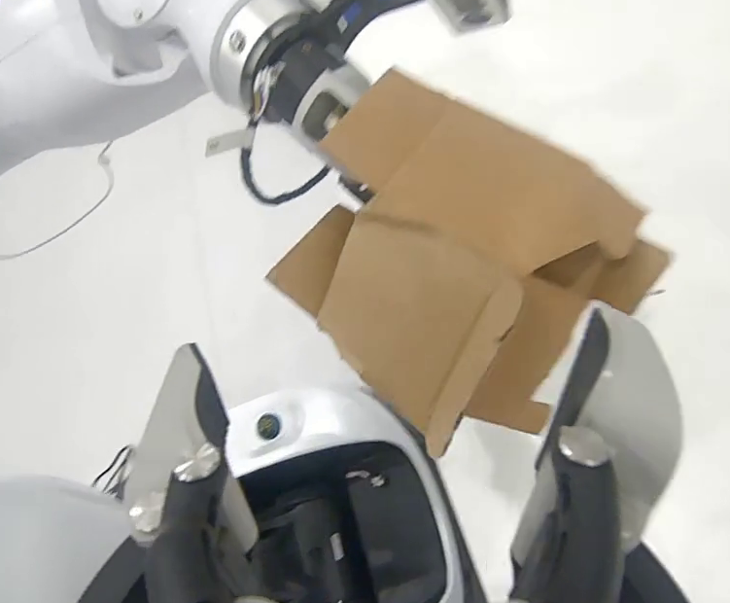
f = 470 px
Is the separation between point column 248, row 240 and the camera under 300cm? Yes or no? yes
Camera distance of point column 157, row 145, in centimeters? roughly 188.0cm
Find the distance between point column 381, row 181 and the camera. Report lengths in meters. roughly 0.220m
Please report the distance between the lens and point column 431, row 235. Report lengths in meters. roughly 0.198m
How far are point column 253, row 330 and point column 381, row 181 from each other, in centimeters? roughly 120.7cm
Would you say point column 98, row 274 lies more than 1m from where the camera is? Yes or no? yes
